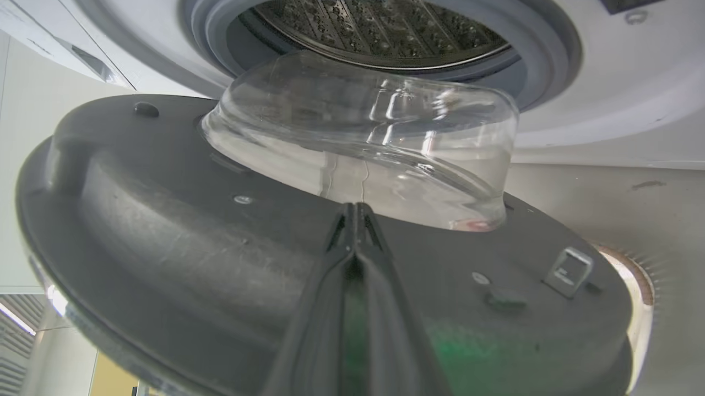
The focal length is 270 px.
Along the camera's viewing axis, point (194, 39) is 24.5 centimetres out.
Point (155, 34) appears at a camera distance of 24.3 centimetres.
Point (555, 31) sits 15.9 centimetres from the camera.
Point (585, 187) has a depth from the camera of 50.3 centimetres.
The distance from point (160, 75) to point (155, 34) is 8.5 centimetres.
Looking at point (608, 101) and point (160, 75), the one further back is point (160, 75).
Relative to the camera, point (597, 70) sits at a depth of 18.7 centimetres.
